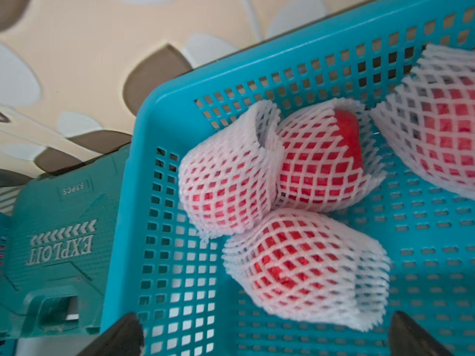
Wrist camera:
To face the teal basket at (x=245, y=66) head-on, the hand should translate 0.01 m to the left and 0.08 m up.
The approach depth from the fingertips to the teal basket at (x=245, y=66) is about 0.14 m.
